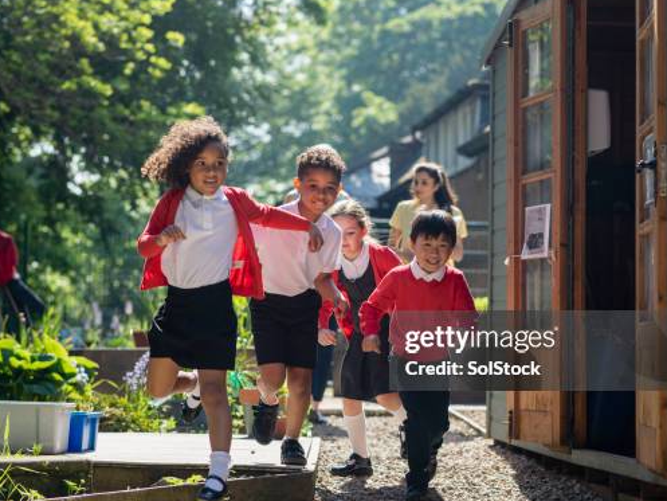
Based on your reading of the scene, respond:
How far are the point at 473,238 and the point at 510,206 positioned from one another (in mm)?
9056

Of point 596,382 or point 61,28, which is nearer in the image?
point 596,382

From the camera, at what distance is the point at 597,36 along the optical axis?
9240 millimetres

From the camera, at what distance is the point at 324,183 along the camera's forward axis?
255 inches

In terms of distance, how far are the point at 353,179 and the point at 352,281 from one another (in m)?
44.6

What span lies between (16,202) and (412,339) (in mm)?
14045

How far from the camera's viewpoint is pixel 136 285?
22686 mm

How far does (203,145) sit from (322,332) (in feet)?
4.59

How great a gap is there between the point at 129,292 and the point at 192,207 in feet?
52.5

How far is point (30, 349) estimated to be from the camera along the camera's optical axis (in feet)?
25.9

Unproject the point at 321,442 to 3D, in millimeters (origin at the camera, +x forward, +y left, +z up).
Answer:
(8890, 82, -1302)

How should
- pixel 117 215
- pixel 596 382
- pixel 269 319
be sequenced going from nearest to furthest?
pixel 269 319 → pixel 596 382 → pixel 117 215

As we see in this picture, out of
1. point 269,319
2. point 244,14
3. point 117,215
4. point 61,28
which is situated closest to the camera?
point 269,319

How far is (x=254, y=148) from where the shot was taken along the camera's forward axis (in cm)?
4805

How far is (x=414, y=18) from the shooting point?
199 ft

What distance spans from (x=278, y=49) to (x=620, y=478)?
26.1 meters

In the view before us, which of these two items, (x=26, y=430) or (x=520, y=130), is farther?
(x=520, y=130)

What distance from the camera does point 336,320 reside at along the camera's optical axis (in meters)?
7.93

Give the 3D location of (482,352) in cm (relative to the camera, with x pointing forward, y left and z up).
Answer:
(871, -99, -68)

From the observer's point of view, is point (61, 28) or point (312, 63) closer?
point (61, 28)

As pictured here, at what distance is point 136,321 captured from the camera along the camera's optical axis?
687 inches

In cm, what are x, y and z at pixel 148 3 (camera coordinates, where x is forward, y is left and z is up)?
(1822, 258, 343)

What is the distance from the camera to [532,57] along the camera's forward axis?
8135mm
